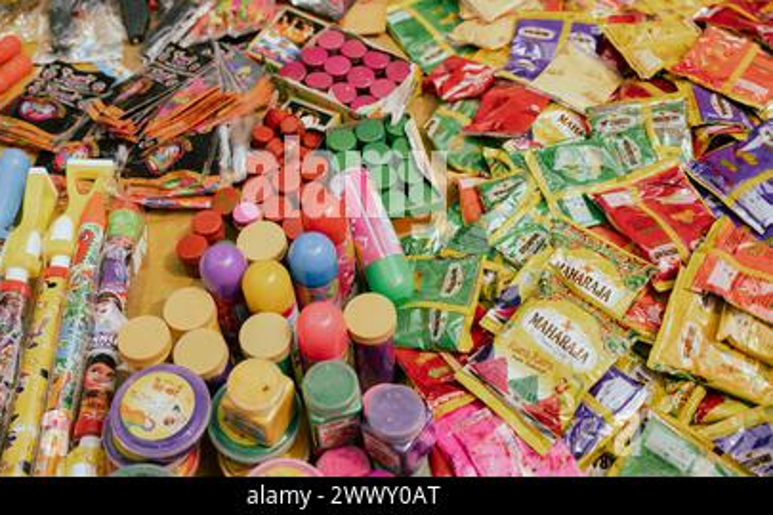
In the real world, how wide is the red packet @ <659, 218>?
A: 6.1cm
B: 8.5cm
B: 8.5cm
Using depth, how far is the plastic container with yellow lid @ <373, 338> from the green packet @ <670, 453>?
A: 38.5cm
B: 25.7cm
B: 25.7cm
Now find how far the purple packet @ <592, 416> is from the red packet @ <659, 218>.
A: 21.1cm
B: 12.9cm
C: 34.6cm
A: 21.1cm
